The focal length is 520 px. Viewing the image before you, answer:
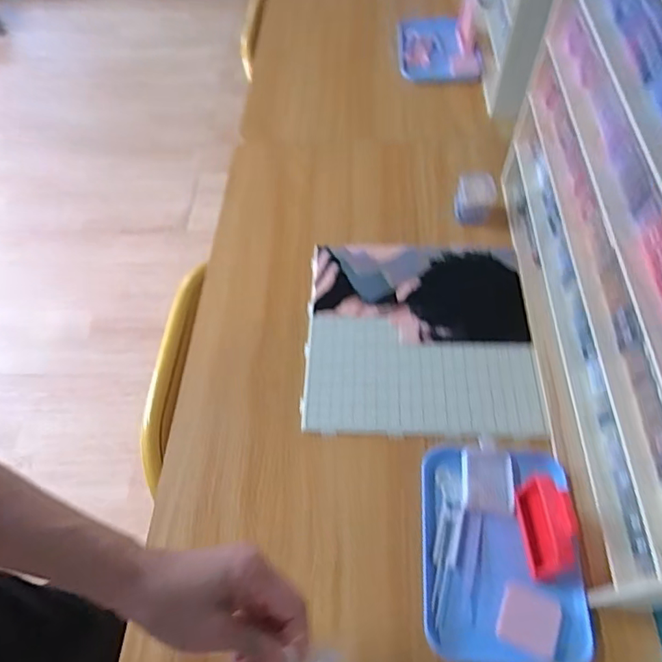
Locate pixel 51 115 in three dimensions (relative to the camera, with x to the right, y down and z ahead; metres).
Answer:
(-1.168, -0.899, 2.149)

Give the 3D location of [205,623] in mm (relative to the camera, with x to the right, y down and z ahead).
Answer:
(-80, 187, 329)

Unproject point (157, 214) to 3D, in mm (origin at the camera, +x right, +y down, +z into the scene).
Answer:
(-610, -409, 1805)

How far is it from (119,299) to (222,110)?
2.883 ft

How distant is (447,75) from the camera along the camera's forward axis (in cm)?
93.9

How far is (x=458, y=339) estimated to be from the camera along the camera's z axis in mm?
640

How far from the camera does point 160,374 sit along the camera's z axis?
669mm

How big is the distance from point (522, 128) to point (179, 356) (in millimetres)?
557

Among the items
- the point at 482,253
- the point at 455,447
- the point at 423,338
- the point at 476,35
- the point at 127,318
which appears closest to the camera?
the point at 455,447

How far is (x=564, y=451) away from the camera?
55.0 cm

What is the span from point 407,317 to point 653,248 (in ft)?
0.993

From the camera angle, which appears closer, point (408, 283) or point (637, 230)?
point (637, 230)

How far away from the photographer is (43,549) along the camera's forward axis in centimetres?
33.0

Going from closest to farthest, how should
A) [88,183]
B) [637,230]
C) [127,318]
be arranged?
[637,230] → [127,318] → [88,183]

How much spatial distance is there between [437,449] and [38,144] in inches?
84.45

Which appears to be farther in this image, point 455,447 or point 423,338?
point 423,338

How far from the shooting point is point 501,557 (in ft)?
1.662

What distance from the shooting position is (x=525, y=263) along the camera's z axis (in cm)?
69.4

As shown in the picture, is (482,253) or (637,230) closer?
(637,230)

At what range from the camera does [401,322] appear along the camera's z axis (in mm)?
656

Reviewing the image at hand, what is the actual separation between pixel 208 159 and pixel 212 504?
1549 mm

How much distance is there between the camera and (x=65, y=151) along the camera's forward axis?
2.008m

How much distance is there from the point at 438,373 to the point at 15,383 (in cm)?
135.4
